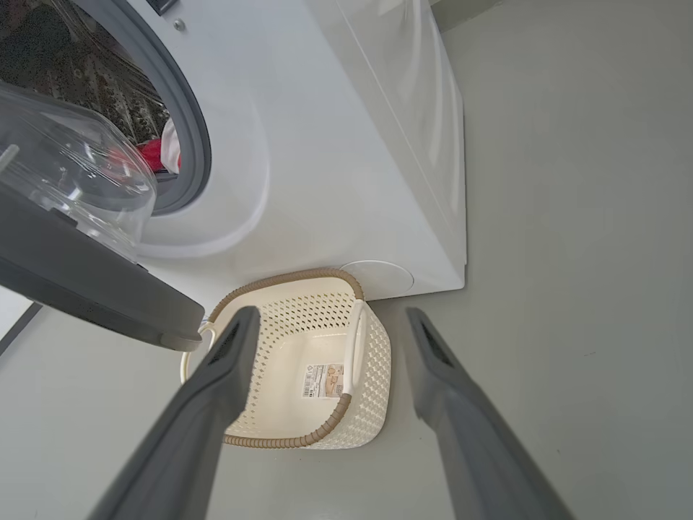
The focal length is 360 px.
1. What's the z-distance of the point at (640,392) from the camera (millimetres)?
about 361 millimetres
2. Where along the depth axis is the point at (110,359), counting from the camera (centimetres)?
about 96.6 centimetres
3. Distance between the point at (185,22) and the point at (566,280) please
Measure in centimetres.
about 49.1 centimetres
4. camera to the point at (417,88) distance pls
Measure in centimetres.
about 45.6 centimetres
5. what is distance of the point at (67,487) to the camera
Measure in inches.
about 28.9 inches
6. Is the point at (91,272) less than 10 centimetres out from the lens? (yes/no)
no
